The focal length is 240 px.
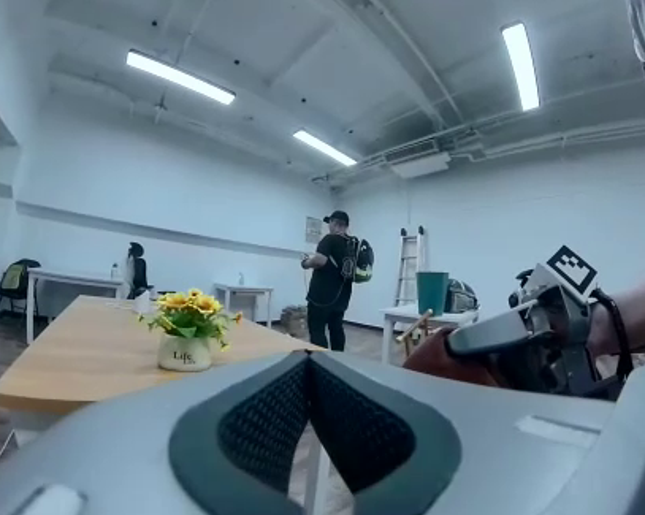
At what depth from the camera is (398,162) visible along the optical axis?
364.6 centimetres

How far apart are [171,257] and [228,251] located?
93.2 centimetres

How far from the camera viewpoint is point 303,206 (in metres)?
4.873

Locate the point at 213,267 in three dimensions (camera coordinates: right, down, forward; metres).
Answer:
(-1.760, 0.173, 3.628)

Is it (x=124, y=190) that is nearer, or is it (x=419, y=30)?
(x=419, y=30)

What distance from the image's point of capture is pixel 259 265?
4.209 metres

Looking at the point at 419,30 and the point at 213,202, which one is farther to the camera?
the point at 213,202

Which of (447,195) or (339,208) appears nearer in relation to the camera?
(447,195)

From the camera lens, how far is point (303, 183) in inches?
191.16

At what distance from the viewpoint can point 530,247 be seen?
283.6cm

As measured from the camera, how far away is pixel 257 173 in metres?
4.077

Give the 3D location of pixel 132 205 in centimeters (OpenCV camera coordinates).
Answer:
(-264.5, -68.9, 270.3)

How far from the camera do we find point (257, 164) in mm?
4068

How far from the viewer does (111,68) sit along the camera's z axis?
1.825m

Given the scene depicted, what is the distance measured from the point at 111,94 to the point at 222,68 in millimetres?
1628

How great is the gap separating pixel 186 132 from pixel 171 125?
24.7 cm

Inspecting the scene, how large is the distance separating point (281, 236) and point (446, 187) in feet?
10.277
